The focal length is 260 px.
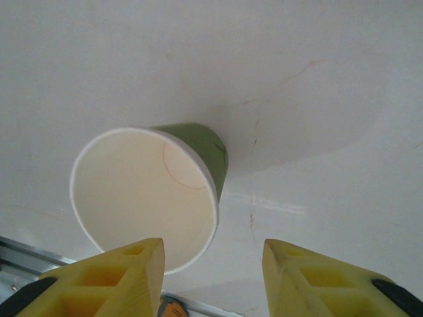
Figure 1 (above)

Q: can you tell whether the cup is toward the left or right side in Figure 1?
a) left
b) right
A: a
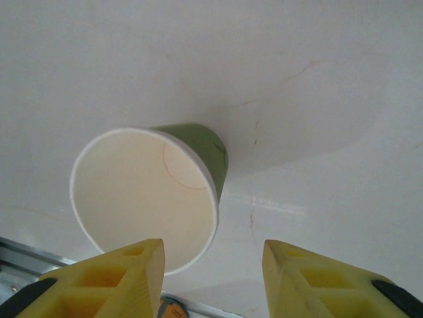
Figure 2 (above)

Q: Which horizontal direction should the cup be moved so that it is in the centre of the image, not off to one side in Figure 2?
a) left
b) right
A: b
